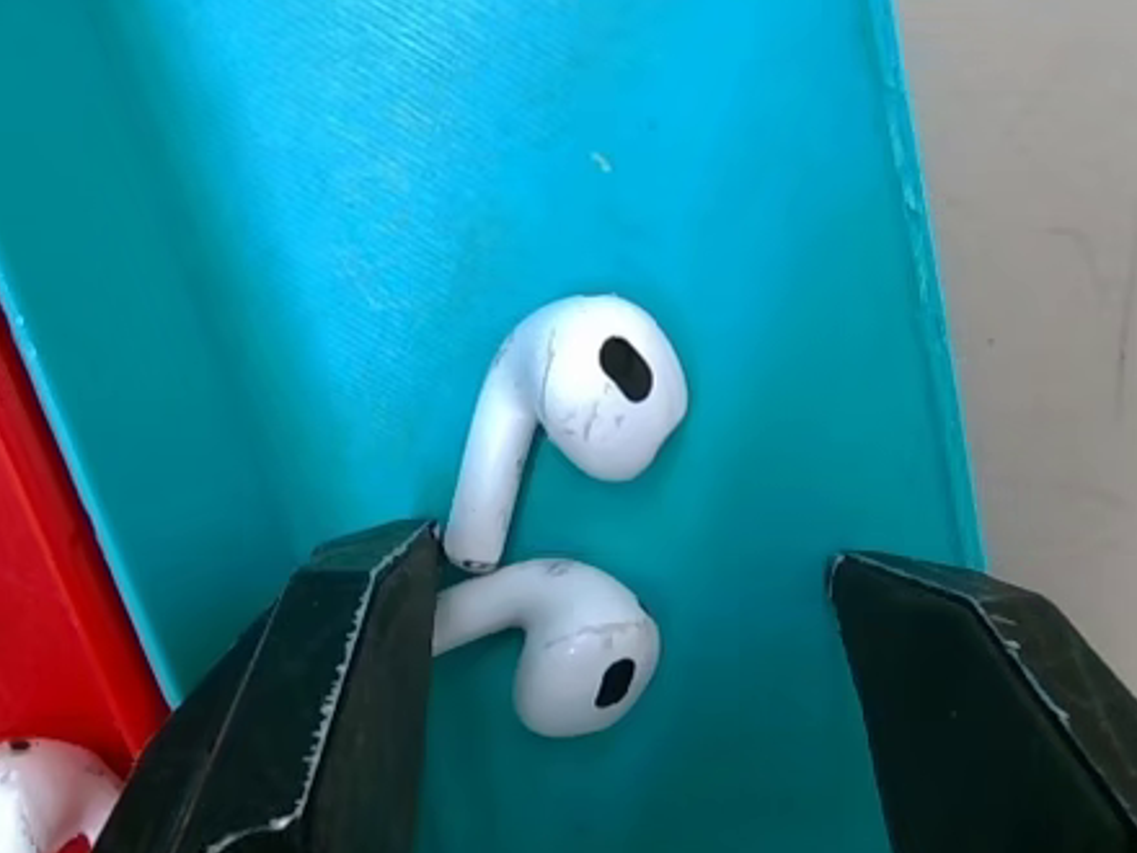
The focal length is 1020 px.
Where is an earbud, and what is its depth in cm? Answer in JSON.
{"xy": [587, 370], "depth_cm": 9.0}
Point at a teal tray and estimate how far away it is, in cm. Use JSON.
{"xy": [277, 151], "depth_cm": 9.9}
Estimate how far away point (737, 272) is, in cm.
9.7
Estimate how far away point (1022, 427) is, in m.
0.096
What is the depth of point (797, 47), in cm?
9.2
